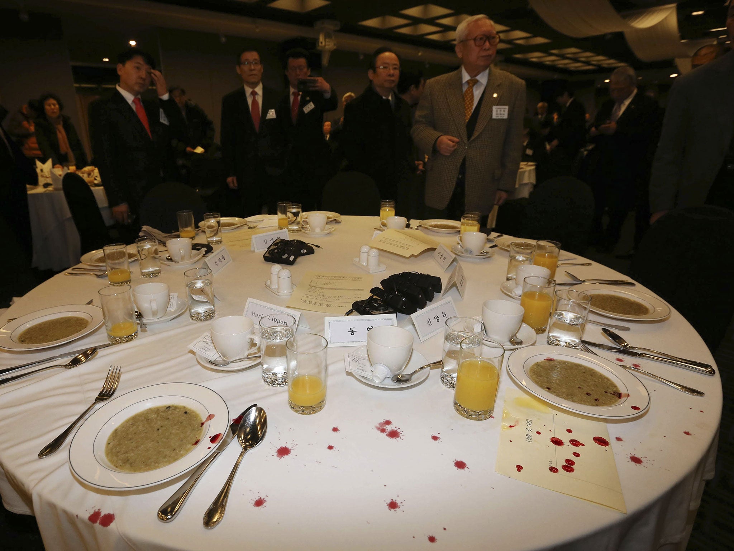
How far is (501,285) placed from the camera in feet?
4.61

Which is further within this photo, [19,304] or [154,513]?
[19,304]

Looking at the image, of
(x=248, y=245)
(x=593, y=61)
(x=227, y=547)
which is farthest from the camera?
(x=593, y=61)

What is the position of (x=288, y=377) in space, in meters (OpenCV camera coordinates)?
(-0.16, 0.21, 0.82)

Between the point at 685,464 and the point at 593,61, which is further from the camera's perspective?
the point at 593,61

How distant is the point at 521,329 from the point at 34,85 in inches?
359

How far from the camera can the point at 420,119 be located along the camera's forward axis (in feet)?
10.1

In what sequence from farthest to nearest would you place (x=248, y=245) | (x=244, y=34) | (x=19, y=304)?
(x=244, y=34)
(x=248, y=245)
(x=19, y=304)

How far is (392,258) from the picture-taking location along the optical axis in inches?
68.1

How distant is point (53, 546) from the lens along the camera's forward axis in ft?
2.11

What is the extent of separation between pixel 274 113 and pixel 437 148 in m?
1.54

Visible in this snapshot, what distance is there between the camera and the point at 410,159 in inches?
162

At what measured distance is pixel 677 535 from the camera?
2.38ft

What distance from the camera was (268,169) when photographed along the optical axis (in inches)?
140

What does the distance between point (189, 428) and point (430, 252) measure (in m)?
1.30

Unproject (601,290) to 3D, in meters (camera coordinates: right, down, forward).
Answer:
(0.82, 0.05, 1.37)

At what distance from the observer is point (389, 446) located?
0.71m

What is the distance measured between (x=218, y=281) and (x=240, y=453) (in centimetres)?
88

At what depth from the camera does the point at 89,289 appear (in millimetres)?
1377

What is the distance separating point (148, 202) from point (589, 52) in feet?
42.2

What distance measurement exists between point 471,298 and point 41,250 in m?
3.95

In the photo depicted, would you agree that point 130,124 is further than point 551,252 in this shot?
Yes

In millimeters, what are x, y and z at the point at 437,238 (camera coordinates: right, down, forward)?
(369, -195, 2059)
